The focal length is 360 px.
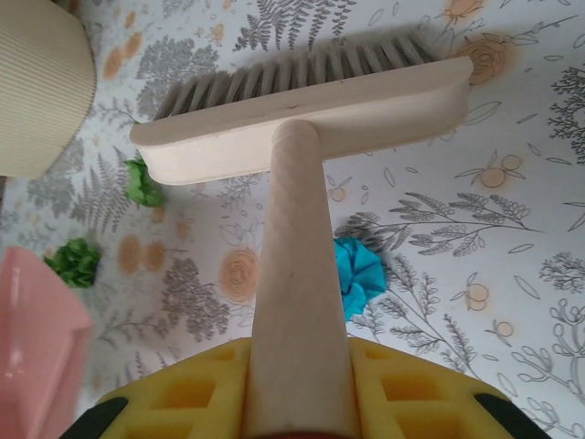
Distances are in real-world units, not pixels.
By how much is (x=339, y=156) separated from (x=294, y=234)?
7.2cm

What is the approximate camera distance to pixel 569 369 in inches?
6.21

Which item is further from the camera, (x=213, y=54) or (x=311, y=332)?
(x=213, y=54)

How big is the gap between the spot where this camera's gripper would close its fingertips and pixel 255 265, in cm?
17.2

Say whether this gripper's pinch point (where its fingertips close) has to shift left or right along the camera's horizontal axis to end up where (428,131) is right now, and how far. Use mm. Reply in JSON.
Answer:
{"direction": "right", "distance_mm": 55}

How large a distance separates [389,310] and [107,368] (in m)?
0.29

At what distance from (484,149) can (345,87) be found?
3.58 inches

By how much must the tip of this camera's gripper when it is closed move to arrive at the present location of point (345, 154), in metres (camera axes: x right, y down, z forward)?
(0.021, -0.064, 0.065)

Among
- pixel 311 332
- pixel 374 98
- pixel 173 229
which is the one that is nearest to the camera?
pixel 311 332

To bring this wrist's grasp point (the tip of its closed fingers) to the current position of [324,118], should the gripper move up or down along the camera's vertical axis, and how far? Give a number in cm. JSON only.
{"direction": "up", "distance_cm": 7.7}

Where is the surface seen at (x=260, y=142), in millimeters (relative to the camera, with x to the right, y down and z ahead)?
(-15, -32, 151)

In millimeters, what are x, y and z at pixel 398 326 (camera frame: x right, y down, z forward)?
(58, 60, 201)

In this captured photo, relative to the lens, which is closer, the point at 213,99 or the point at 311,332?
the point at 311,332

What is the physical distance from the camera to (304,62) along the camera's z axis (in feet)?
0.62

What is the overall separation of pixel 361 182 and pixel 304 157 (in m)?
0.11

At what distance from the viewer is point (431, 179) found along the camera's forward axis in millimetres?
202

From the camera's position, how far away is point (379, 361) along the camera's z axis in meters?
0.08

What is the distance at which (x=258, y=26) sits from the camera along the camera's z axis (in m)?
0.30

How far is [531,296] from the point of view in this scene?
169 millimetres

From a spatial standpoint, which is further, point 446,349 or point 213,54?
point 213,54

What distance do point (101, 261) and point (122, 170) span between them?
0.10 m

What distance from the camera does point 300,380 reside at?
0.225 feet

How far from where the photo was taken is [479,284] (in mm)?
182

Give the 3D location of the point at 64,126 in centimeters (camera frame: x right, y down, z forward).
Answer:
(-28.2, -11.3, 43.1)

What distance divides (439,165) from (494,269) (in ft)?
0.21

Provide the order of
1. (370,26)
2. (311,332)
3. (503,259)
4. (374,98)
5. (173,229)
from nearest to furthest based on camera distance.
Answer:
(311,332)
(374,98)
(503,259)
(370,26)
(173,229)

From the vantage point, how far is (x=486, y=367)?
0.17 m
